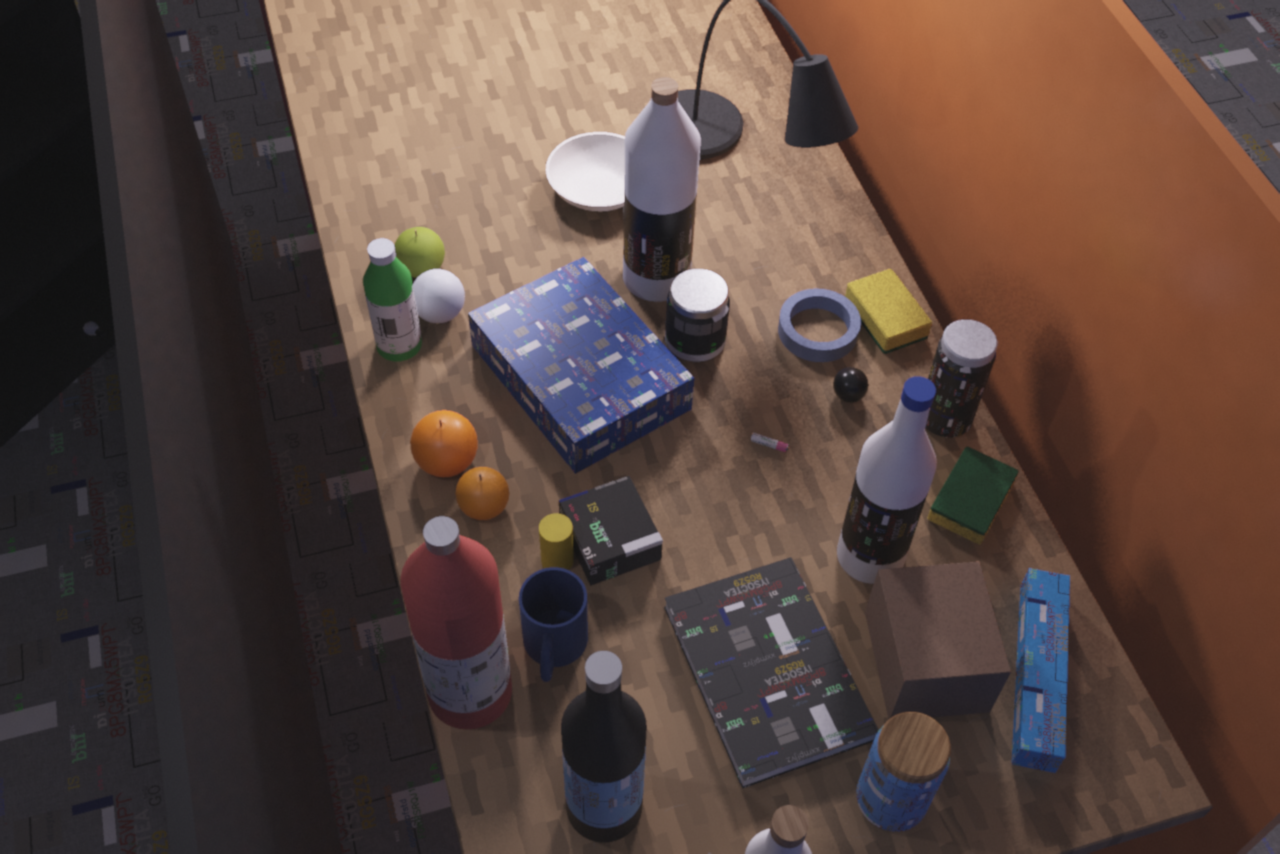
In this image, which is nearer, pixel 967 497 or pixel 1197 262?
pixel 1197 262

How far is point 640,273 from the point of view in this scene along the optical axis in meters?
1.734

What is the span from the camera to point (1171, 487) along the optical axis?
1.508 meters

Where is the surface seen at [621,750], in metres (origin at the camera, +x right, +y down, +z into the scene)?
(-0.016, 0.279, 1.195)

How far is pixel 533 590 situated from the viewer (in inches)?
56.91

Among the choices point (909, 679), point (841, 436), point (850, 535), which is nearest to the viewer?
point (909, 679)

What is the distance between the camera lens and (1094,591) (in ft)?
5.678

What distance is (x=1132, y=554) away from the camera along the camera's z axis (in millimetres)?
1621

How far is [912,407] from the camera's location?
130.9cm

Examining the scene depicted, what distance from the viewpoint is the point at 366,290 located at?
63.43 inches

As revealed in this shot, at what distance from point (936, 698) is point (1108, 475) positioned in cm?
40.8

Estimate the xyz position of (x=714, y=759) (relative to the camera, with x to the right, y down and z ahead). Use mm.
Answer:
(75, 337, 1403)

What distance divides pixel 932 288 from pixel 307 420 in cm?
137.7

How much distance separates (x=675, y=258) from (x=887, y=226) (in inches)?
20.50

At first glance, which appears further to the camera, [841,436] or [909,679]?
[841,436]

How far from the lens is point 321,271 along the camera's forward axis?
304.9cm

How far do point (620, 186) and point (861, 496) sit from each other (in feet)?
2.164
